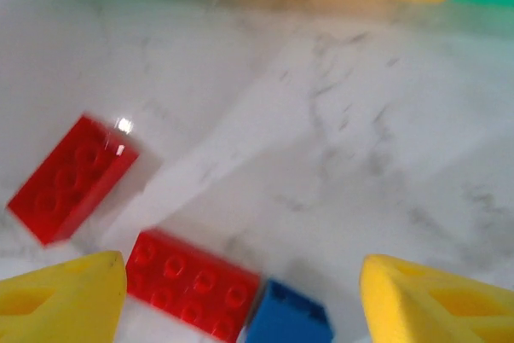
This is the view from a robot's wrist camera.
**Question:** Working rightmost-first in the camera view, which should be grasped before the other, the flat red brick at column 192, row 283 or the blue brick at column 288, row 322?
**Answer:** the blue brick

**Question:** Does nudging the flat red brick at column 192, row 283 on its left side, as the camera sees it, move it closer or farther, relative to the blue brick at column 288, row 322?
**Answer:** closer

